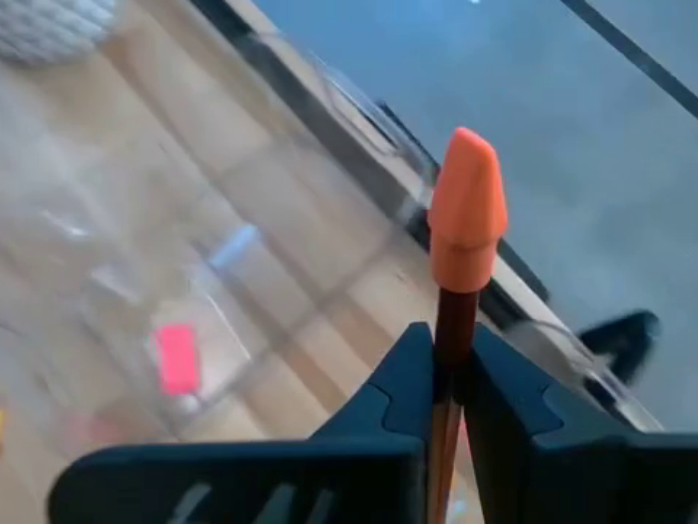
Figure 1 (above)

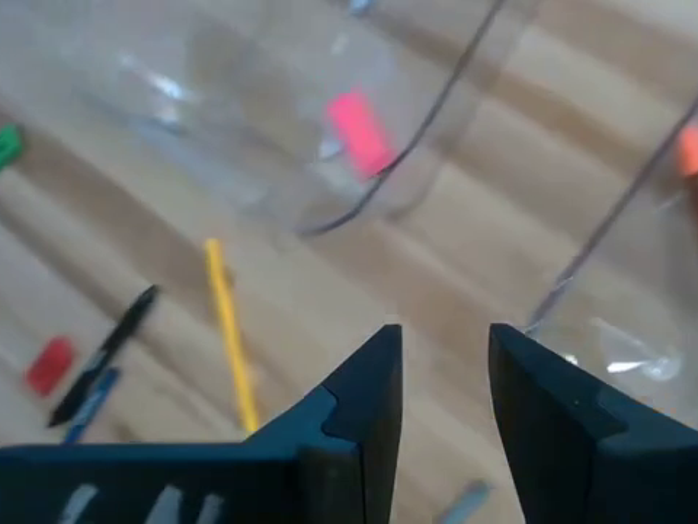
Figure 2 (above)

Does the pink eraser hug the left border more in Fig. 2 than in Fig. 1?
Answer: No.
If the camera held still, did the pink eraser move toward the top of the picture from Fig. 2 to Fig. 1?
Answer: No.
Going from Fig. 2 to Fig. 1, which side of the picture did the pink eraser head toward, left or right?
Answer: Left.
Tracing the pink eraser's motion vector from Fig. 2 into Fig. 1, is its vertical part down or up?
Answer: Down.
